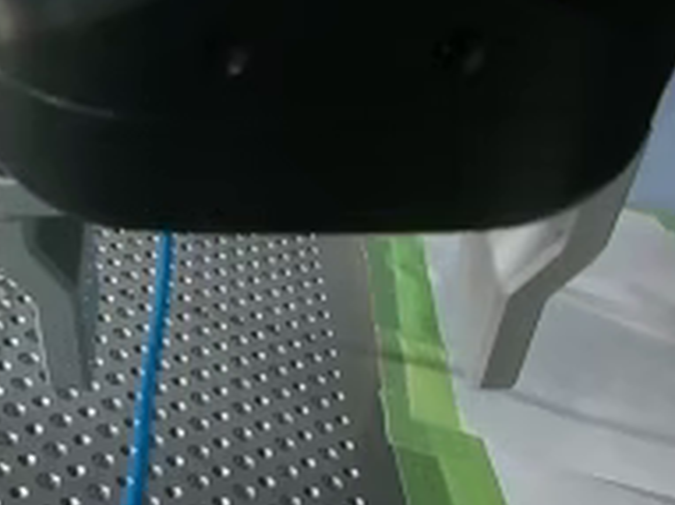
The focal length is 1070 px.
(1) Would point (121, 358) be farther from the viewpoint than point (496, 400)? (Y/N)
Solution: N
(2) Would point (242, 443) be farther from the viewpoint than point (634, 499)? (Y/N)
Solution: N
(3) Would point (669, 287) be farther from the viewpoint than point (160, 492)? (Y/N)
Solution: Y
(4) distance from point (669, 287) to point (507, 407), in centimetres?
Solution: about 33.4 cm
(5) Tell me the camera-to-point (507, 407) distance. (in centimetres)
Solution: about 57.8 cm
